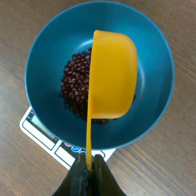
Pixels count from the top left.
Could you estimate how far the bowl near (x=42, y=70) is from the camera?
23.1 cm.

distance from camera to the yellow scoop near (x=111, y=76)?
11.2 cm.

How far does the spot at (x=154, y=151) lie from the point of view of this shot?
28.8 cm.

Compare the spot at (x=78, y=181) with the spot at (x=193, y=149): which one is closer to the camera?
The spot at (x=78, y=181).

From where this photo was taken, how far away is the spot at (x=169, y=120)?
28.7 cm.

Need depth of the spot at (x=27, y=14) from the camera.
32.1 cm.

